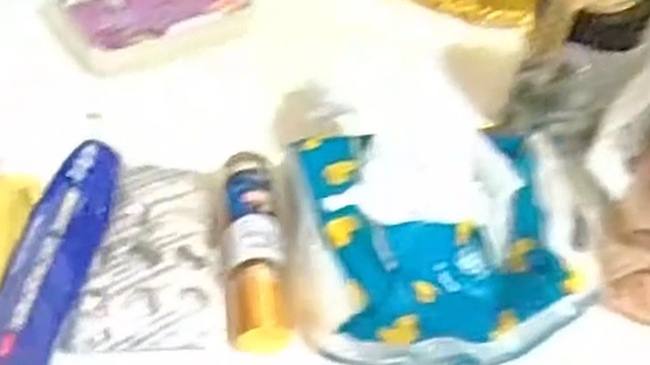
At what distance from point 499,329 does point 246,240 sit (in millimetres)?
94

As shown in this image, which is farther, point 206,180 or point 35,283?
point 206,180

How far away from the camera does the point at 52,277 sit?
0.299m

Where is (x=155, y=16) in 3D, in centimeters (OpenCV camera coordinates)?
(-7.9, -7.7, 41.0)

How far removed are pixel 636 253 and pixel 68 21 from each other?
26.7 cm

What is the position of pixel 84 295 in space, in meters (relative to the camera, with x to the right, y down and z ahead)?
(-0.085, 0.040, 0.307)

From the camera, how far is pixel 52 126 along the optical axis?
1.198ft

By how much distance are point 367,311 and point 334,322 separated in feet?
0.041

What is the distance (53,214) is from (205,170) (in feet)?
0.252

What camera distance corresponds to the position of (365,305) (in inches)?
11.71

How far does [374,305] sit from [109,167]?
4.59 inches

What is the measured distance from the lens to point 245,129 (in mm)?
397

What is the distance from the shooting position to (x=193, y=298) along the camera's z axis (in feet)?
1.038

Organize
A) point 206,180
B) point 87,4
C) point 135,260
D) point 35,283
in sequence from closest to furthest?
point 35,283
point 135,260
point 206,180
point 87,4

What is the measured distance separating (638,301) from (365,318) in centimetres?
11.6

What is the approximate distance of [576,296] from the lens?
307 millimetres

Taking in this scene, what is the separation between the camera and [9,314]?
0.282 metres

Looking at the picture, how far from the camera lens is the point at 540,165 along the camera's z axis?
0.341 meters

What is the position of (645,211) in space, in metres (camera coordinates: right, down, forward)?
(0.127, 0.012, 0.368)

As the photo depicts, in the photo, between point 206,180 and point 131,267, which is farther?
point 206,180

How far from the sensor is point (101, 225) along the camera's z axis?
325 mm

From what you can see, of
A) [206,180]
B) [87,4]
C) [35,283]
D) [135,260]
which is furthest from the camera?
[87,4]

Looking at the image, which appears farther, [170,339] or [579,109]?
[579,109]
